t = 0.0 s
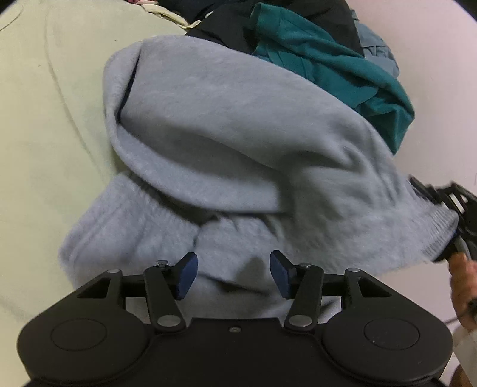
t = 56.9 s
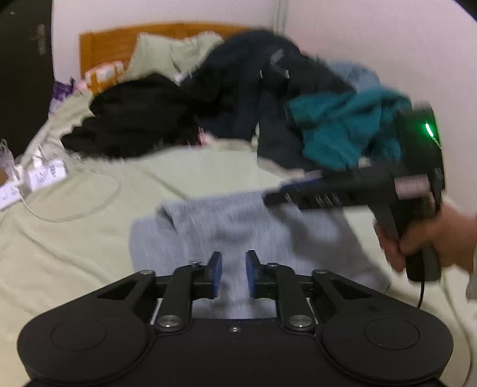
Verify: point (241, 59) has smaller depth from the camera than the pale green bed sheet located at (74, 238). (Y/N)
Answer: N
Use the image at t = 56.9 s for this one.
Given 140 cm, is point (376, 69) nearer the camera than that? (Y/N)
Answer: Y
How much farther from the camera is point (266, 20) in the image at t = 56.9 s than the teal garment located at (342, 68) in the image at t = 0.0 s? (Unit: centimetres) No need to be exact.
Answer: 94 cm
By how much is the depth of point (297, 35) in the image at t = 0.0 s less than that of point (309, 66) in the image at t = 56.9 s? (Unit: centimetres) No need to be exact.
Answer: 22 cm
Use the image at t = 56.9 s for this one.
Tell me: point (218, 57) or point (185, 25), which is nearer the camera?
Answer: point (218, 57)
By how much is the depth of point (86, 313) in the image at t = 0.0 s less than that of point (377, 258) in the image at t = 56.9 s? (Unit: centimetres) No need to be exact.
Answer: 28 cm
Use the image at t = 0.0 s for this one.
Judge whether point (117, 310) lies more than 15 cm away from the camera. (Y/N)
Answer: N
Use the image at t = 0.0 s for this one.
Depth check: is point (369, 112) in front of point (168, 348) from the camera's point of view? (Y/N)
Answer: N
